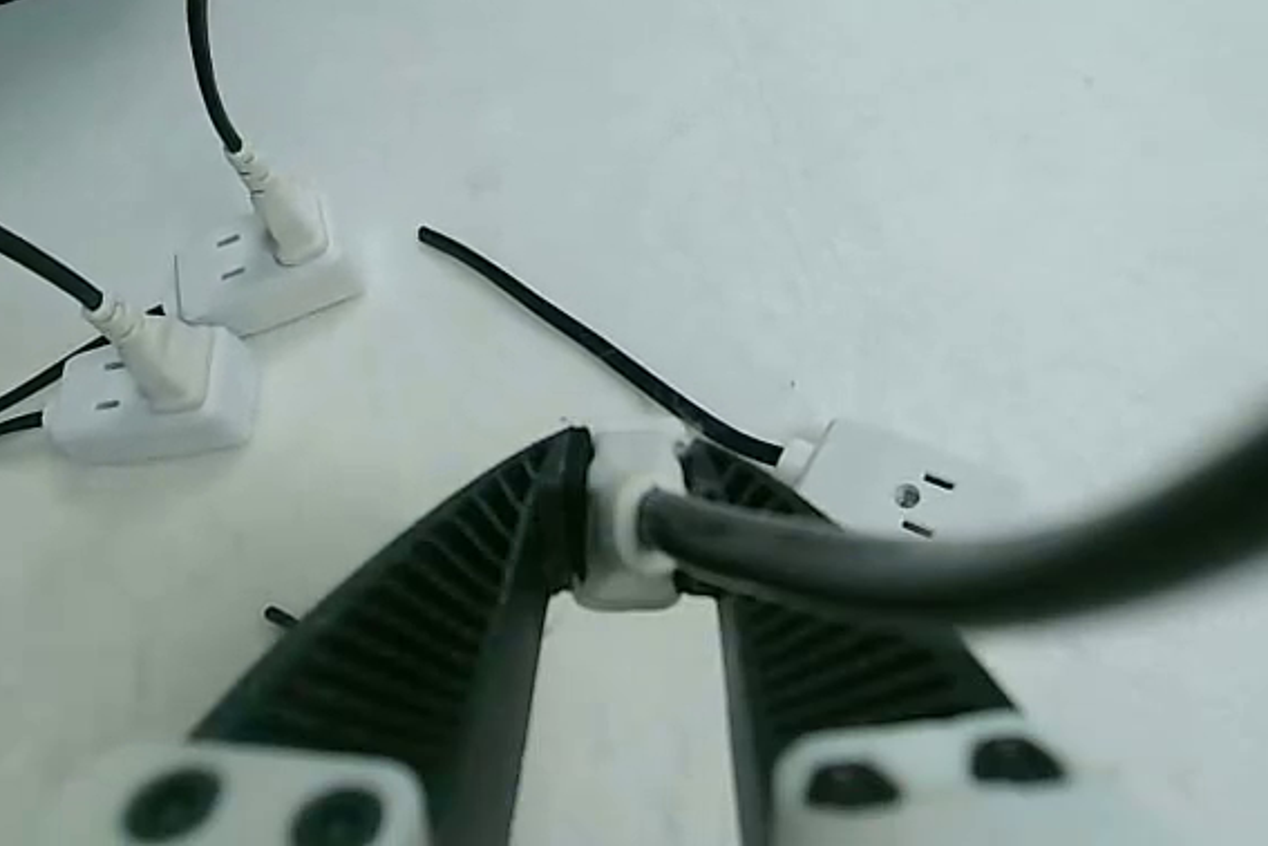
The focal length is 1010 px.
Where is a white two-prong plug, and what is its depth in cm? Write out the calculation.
Pixel: (171, 388)
Edges: (64, 371), (252, 420)
Size in the image = sqrt((252 - 64)**2 + (420 - 371)**2) = 194 px
True size ~ 5.2 cm
Depth = focal length * true size / size in the image = 1010 * 5.2 / 194 = 27.1 cm
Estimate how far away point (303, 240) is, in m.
0.273
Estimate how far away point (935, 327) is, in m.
0.264
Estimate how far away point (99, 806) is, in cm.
7.0
